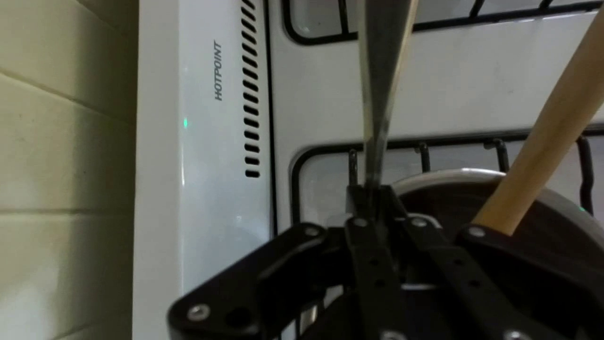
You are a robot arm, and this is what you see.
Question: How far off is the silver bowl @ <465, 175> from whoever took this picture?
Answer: 20.7 cm.

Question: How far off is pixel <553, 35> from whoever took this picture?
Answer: 30.0 cm.

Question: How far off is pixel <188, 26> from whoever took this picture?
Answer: 24.2 cm.

